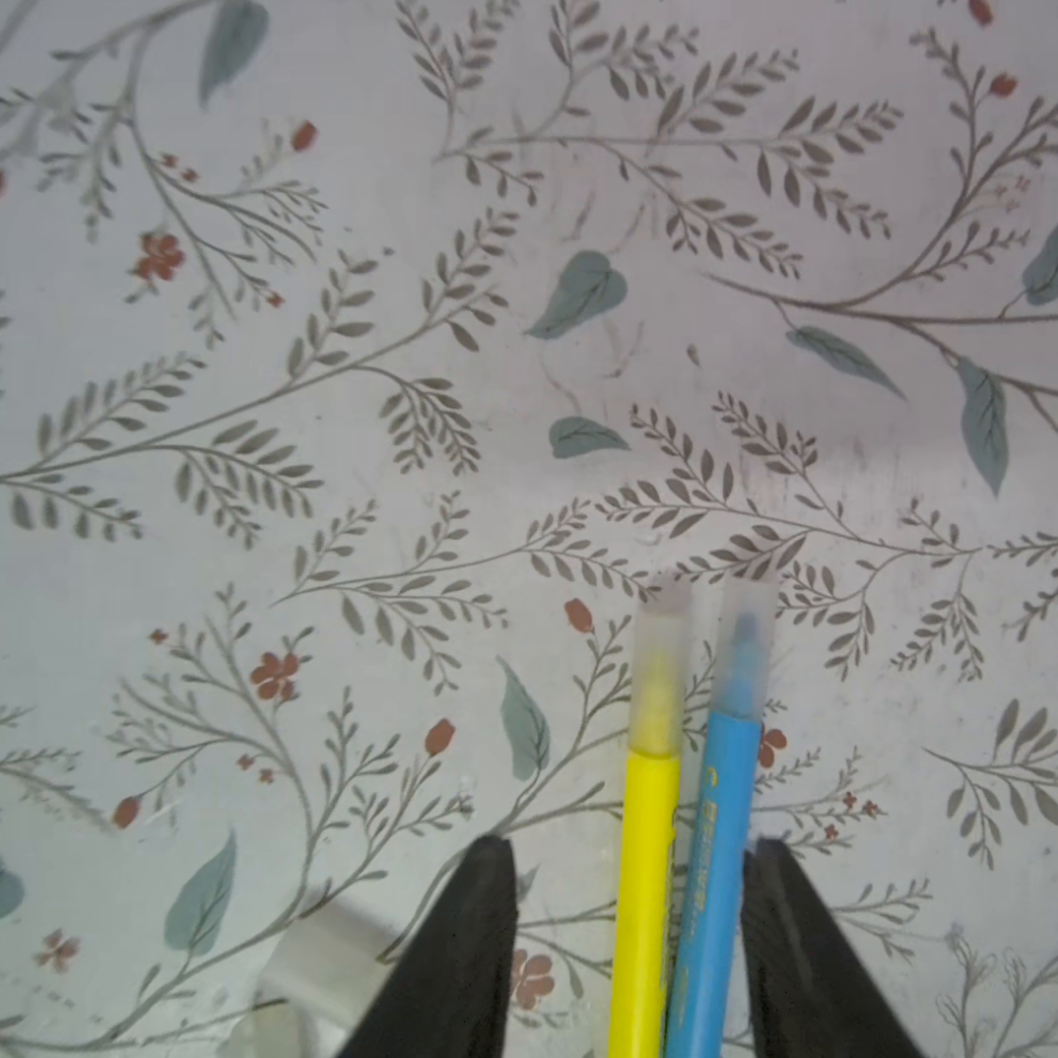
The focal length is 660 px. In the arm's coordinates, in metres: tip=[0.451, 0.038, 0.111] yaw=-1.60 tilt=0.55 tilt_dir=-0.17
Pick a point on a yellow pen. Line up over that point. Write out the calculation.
Yellow pen: pixel (652, 776)
Where the gripper would land: (603, 717)
Gap right in the image ≈ 0.012 m
Gap up in the image ≈ -0.013 m
Image right, in the arm's axes = (cos(yaw), sin(yaw)) = (cos(-1.60), sin(-1.60)) = (-0.029, -1.000)
Image up, in the arm's axes = (-sin(yaw), cos(yaw)) = (1.000, -0.029)
Move = gap right × image right + gap up × image up = 0.012 × (-0.029, -1.000) + (-0.013) × (1.000, -0.029) = (-0.013, -0.012) m
Goal = tip + move = (0.451, 0.038) + (-0.013, -0.012) = (0.438, 0.026) m
Length of the move = √((-0.013)² + (-0.012)²) = 0.018 m
Already lined up (within 0.02 m)? 0.018 < 0.02, so yes
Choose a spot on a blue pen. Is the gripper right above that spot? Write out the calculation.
Blue pen: pixel (711, 899)
Where the gripper would land: (603, 717)
Gap right in the image ≈ 0.030 m
Gap up in the image ≈ -0.045 m
Image right, in the arm's axes = (cos(yaw), sin(yaw)) = (cos(-1.60), sin(-1.60)) = (-0.029, -1.000)
Image up, in the arm's axes = (-sin(yaw), cos(yaw)) = (1.000, -0.029)
Move = gap right × image right + gap up × image up = 0.030 × (-0.029, -1.000) + (-0.045) × (1.000, -0.029) = (-0.046, -0.029) m
Goal = tip + move = (0.451, 0.038) + (-0.046, -0.029) = (0.405, 0.009) m
Length of the move = √((-0.046)² + (-0.029)²) = 0.054 m
Lined up (within 0.02 m)? 0.054 ≥ 0.02, so no
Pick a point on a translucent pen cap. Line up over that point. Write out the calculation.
Translucent pen cap: pixel (659, 666)
Where the gripper would land: (603, 717)
Gap right in the image ≈ 0.015 m
Gap up in the image ≈ 0.014 m
Image right, in the arm's axes = (cos(yaw), sin(yaw)) = (cos(-1.60), sin(-1.60)) = (-0.029, -1.000)
Image up, in the arm's axes = (-sin(yaw), cos(yaw)) = (1.000, -0.029)
Move = gap right × image right + gap up × image up = 0.015 × (-0.029, -1.000) + 0.014 × (1.000, -0.029) = (0.014, -0.015) m
Goal = tip + move = (0.451, 0.038) + (0.014, -0.015) = (0.465, 0.023) m
Length of the move = √(0.014² + (-0.015)²) = 0.021 m
Already lined up (within 0.02 m)? 0.021 ≥ 0.02, so no
